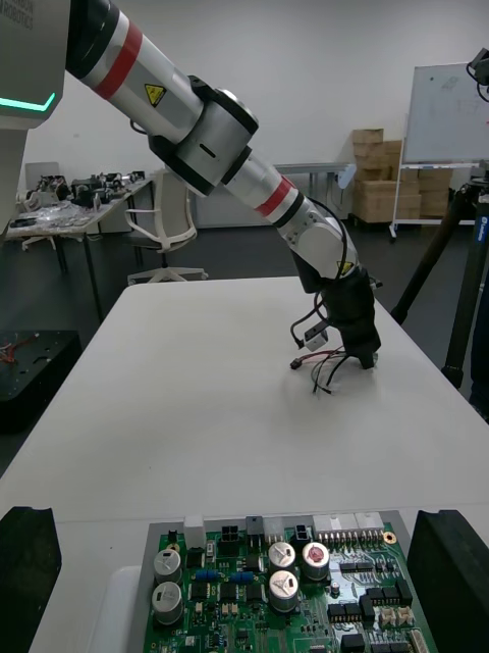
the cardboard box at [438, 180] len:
33.1 centimetres
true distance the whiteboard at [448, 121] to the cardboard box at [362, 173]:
98.1 centimetres
